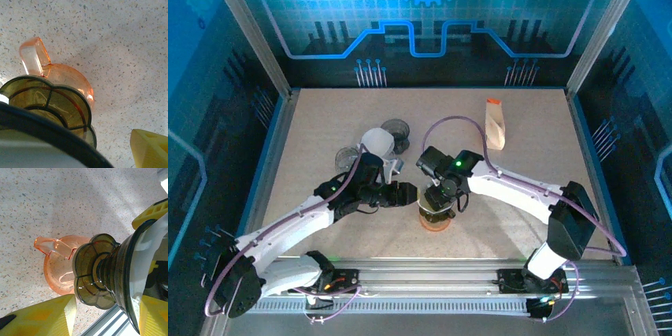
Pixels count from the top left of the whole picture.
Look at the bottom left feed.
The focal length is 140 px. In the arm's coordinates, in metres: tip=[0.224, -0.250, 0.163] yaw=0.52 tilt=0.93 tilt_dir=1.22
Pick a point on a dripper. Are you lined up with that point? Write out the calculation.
Dripper: at (107, 269)
Going straight down, the gripper lands at: (32, 280)
Offset right in the image ≈ 0.028 m
Offset up in the image ≈ 0.020 m
Image right, in the arm's axes = (cos(yaw), sin(yaw)) = (cos(0.52), sin(0.52)) = (0.868, 0.497)
Image up, in the arm's axes = (-sin(yaw), cos(yaw)) = (-0.497, 0.868)
Move = offset right * image right + offset up * image up = 0.028 * (0.868, 0.497) + 0.020 * (-0.497, 0.868) = (0.014, 0.031) m
Goal = tip + move = (0.224, -0.250) + (0.014, 0.031) = (0.238, -0.219) m
Distance to move = sqrt(0.014^2 + 0.031^2) = 0.034 m
Lined up (within 0.02 m)? 0.034 >= 0.02, so no
